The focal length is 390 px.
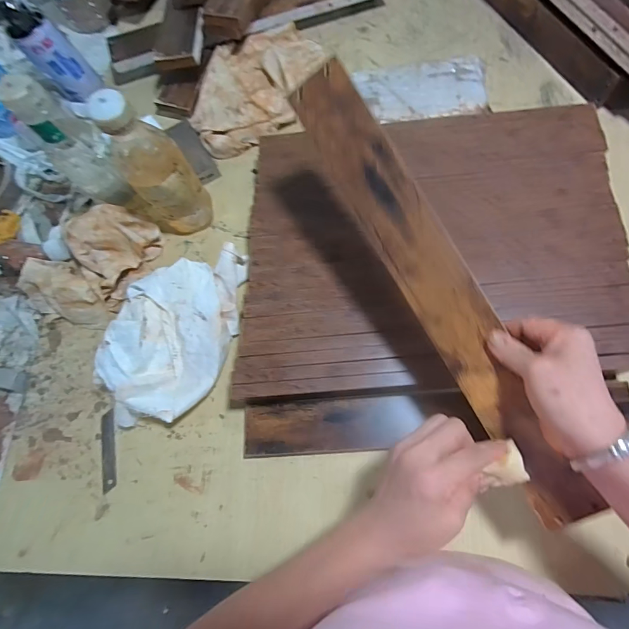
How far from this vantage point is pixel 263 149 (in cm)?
56.4

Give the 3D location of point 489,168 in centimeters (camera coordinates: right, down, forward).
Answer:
(23.2, -19.2, 49.4)

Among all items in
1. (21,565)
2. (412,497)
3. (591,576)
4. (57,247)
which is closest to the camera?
(412,497)

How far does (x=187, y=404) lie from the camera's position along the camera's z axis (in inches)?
19.43

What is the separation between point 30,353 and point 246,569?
0.44 meters

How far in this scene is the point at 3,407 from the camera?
23.63 inches

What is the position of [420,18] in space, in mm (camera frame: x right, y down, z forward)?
(189, -515, 681)

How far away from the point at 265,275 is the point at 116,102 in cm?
22.6

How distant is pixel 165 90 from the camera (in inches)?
25.99

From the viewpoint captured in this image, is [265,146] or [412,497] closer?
[412,497]

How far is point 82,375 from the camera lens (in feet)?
1.86

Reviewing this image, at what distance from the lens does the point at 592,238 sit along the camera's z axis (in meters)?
0.44

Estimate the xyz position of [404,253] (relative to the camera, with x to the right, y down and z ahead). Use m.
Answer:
(0.084, -0.056, 0.350)

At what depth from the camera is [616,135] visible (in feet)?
1.80

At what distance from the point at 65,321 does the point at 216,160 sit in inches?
12.85

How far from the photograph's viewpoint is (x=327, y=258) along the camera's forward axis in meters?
0.49

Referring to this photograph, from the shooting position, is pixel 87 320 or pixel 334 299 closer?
pixel 334 299

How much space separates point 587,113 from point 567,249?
21.3cm

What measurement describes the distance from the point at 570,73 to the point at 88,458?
35.12 inches

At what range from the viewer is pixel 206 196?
58.4 centimetres

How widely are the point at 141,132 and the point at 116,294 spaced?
0.22m

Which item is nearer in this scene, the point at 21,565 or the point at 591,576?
the point at 591,576

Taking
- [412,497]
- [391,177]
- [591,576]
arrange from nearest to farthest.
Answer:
1. [412,497]
2. [391,177]
3. [591,576]
